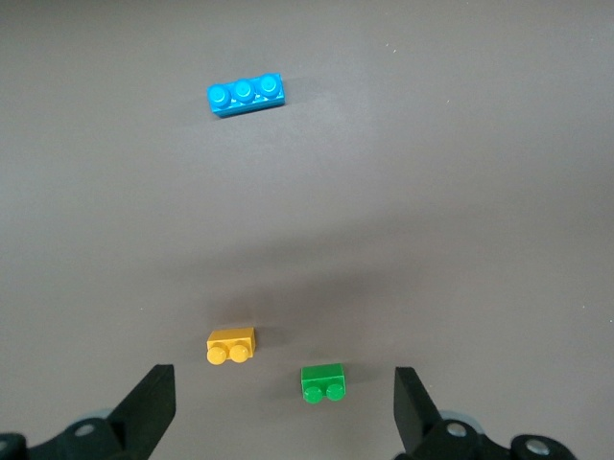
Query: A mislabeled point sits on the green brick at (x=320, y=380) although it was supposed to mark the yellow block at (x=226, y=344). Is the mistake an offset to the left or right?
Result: Right
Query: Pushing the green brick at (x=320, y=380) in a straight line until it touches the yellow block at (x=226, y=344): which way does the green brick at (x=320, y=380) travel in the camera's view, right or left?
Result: Left
